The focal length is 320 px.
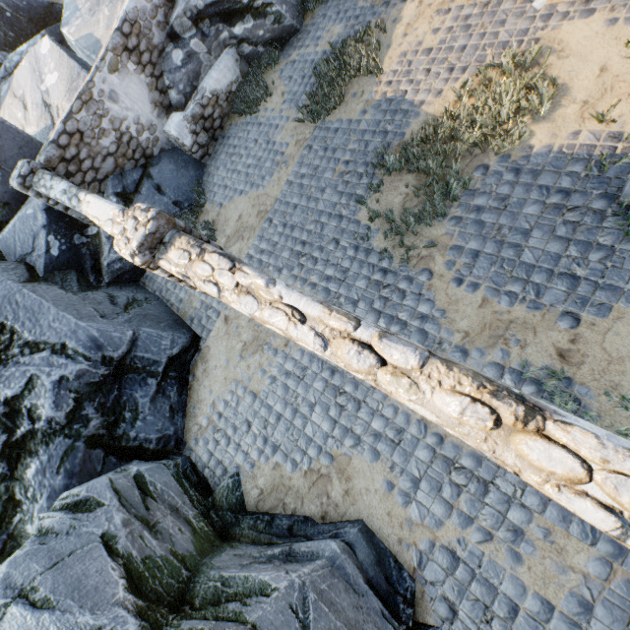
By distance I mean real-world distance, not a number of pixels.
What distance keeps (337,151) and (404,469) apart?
6454 mm

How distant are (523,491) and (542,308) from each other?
7.83 ft

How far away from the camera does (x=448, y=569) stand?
13.3 feet

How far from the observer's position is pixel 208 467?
631 cm

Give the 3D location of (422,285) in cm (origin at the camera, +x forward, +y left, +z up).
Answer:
(525, -180, 48)

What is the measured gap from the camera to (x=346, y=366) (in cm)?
237

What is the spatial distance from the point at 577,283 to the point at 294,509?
541 centimetres

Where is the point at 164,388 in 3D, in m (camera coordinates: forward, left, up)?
(6.76, 3.22, -1.57)

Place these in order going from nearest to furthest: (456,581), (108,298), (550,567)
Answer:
(550,567)
(456,581)
(108,298)

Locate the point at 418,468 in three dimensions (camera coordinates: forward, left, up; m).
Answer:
(4.52, -1.49, -2.20)

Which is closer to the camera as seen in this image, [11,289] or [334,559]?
[334,559]

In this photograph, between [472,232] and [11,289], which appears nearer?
[472,232]

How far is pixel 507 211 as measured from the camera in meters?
4.93

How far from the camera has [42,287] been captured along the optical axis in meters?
6.52

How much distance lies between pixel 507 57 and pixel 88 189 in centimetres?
967

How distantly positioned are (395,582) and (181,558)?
2.86 meters

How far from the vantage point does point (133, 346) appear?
6.41m

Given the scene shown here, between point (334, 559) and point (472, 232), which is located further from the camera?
point (472, 232)

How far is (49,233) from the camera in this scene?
816cm

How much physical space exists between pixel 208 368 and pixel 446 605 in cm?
567

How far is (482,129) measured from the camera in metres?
5.42

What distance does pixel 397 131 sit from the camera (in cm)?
640

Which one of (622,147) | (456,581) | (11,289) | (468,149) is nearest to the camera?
(456,581)
